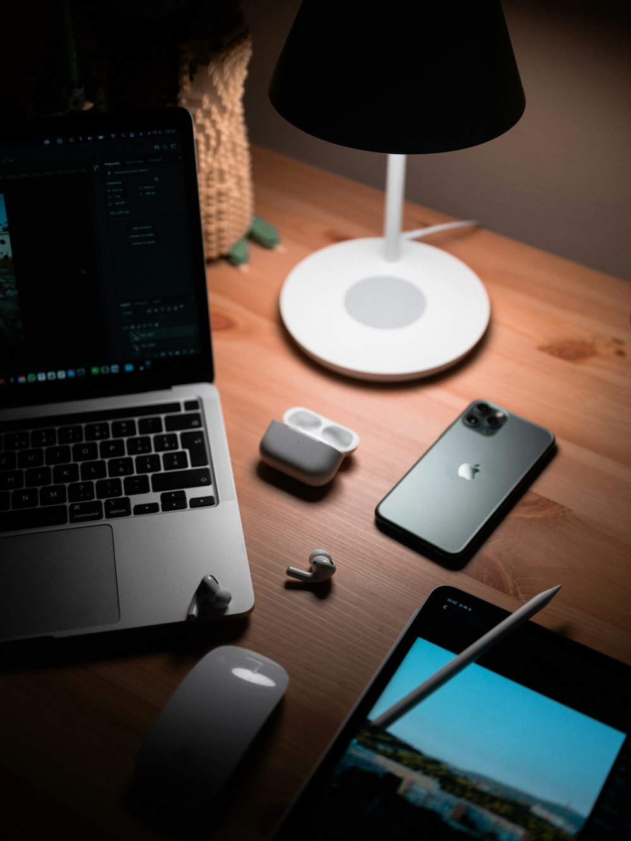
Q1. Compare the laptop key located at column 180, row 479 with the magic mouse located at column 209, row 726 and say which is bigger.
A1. the magic mouse

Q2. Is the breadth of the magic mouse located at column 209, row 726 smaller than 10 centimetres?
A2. yes

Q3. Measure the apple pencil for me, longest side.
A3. ~14.5 centimetres

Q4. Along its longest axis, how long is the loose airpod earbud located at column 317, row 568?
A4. ~2.9 centimetres

